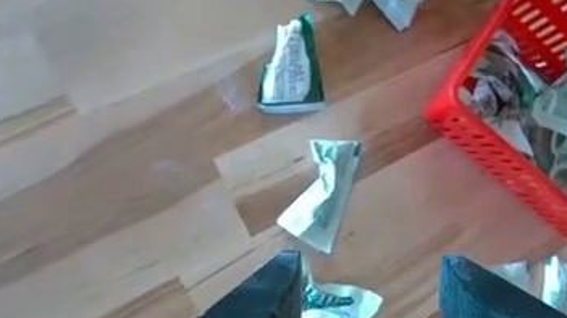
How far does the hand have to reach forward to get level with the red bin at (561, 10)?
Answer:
Around 21.3 centimetres.
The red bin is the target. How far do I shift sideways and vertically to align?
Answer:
Right: 11.9 centimetres and up: 5.1 centimetres.
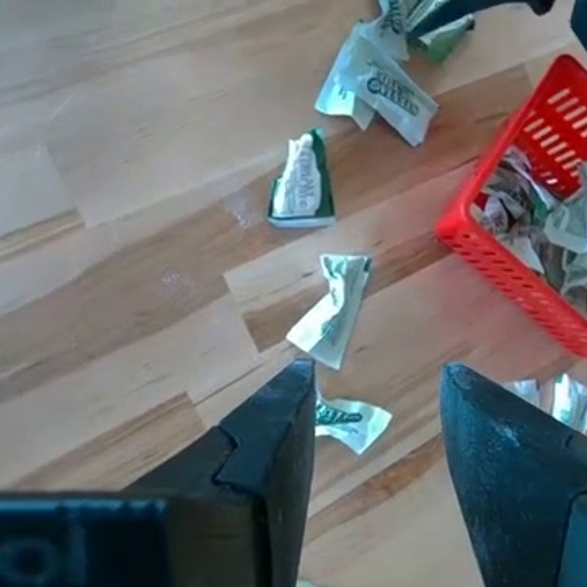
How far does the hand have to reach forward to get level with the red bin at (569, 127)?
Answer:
Around 21.3 centimetres.
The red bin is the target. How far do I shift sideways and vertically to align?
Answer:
Right: 11.9 centimetres and up: 4.5 centimetres.
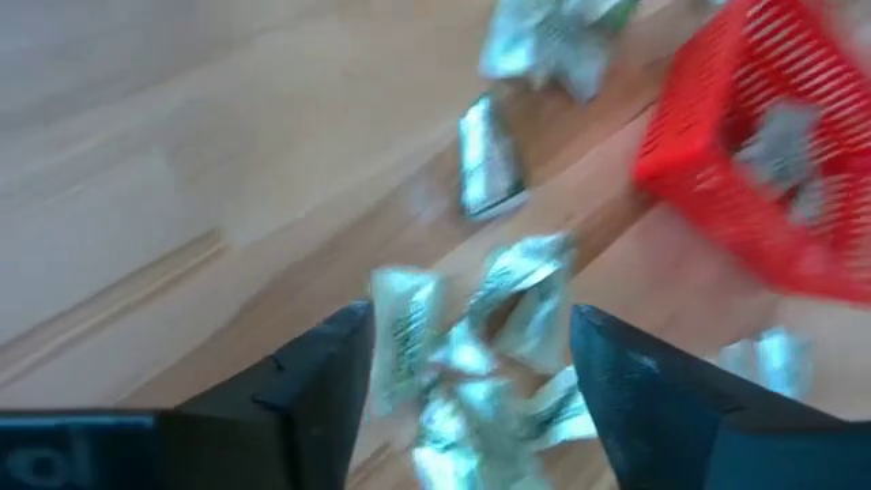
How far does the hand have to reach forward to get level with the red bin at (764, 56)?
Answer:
Around 14.6 centimetres.
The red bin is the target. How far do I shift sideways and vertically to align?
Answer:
Right: 15.5 centimetres and up: 7.2 centimetres.
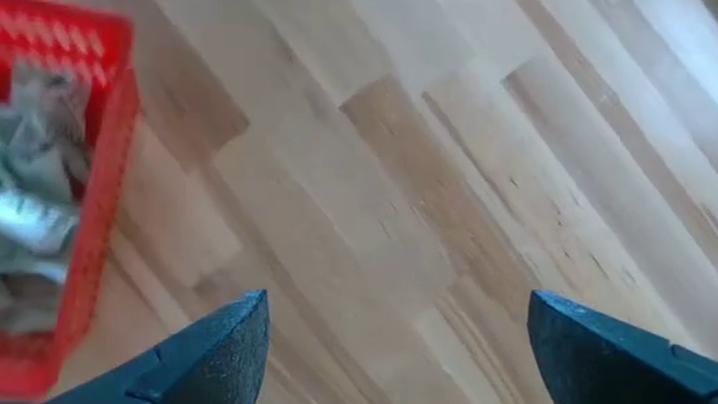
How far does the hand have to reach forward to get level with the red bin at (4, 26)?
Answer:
Around 11.5 centimetres.
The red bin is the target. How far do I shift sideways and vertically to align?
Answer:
Left: 16.5 centimetres and up: 7.0 centimetres.
